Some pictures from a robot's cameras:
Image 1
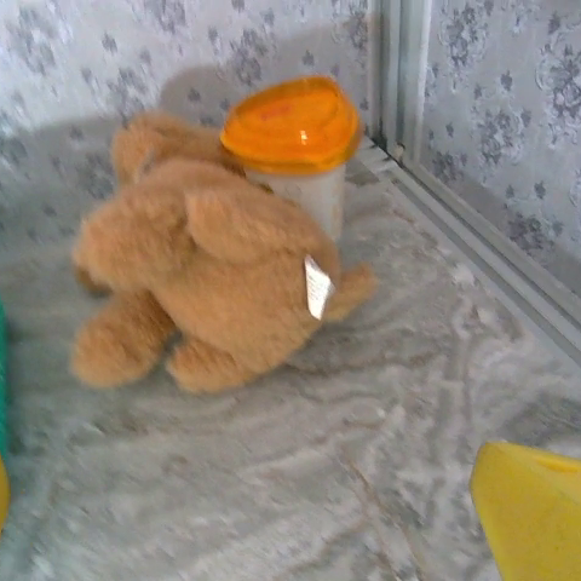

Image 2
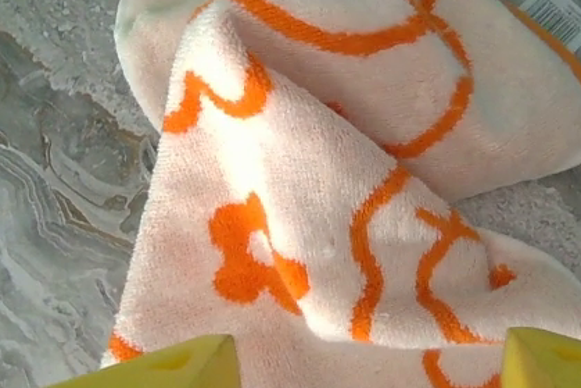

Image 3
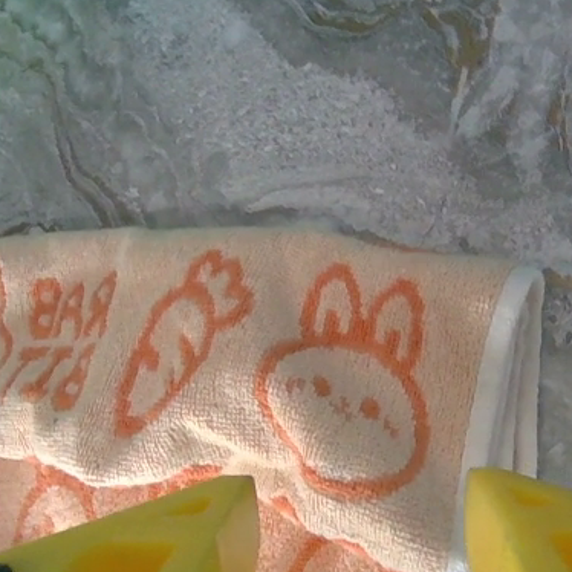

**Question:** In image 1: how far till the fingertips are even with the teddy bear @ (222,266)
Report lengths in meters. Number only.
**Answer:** 0.164

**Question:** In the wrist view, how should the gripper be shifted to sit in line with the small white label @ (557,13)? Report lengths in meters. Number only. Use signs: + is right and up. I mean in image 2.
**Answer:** +0.081, +0.028

